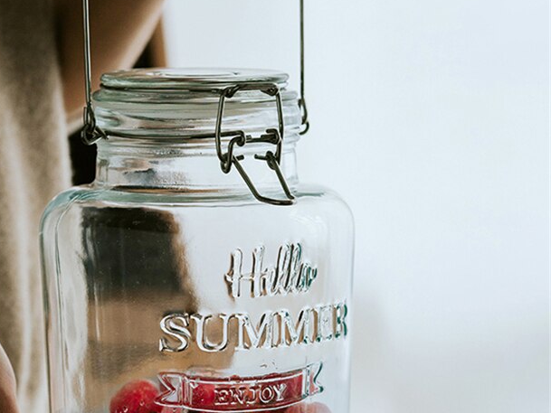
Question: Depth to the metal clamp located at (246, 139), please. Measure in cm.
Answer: The depth is 82.8 cm.

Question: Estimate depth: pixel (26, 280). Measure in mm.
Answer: Roughly 1100 mm from the viewpoint.

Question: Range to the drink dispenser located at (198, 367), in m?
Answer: I'd say 0.828 m.

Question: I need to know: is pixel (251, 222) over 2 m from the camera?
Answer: Nope.

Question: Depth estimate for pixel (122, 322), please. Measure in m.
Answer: Looks like 0.835 m.

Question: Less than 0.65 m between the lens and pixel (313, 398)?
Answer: Nope.

